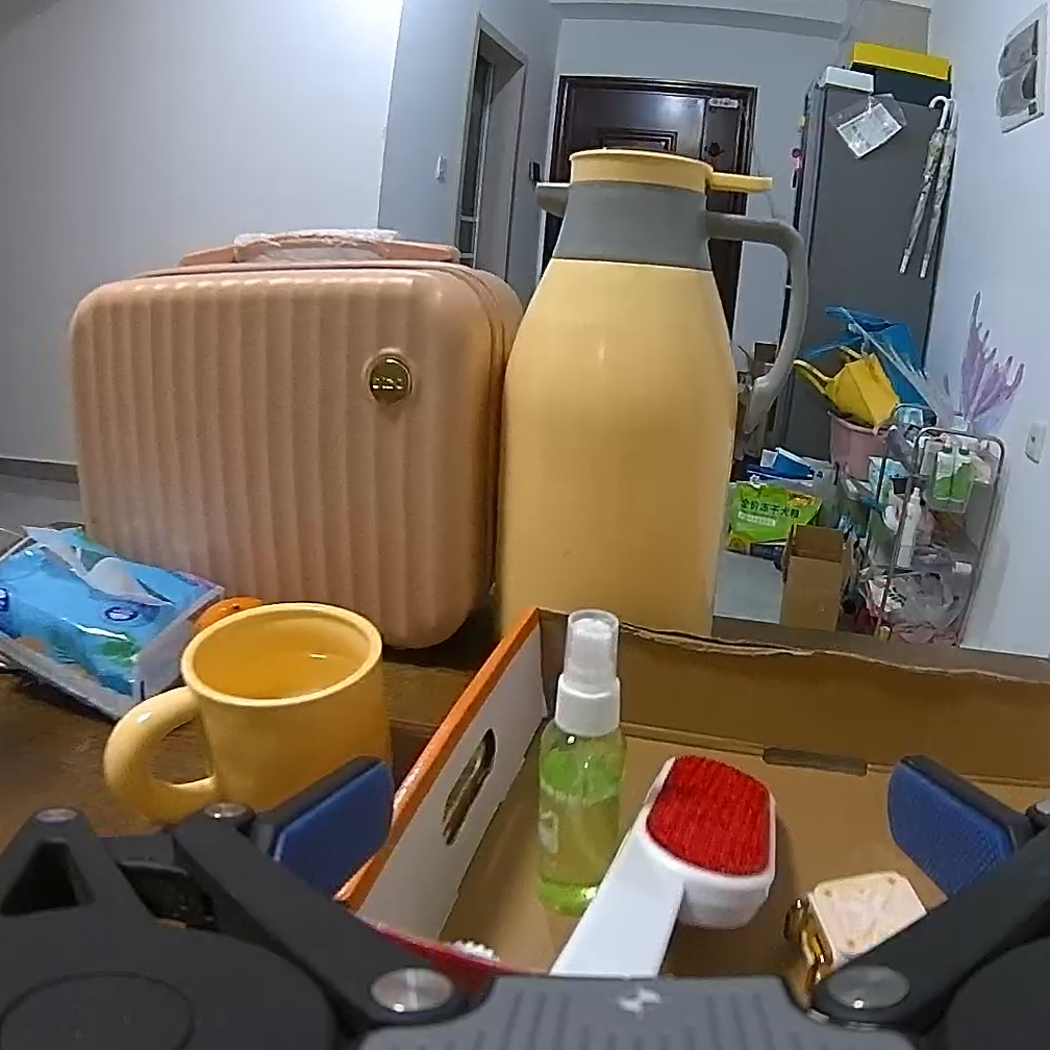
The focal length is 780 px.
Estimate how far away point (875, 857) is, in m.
0.344
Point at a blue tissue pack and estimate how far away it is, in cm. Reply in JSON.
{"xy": [93, 611], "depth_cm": 35.2}
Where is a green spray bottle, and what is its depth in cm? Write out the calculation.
Location: (580, 795)
Endpoints: (540, 761), (623, 764)
Span in pixels = √((623 − 540)² + (764 − 761)²) = 83 px
Real span ≈ 3.0 cm
Depth = focal length × real span / span in pixels = 780 × 3.0 / 83 = 28.2 cm
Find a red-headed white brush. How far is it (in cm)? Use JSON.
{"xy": [707, 840], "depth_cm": 26.3}
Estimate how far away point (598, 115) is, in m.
3.966
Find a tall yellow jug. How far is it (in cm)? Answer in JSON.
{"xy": [620, 397], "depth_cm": 40.2}
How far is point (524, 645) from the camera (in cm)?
38.3
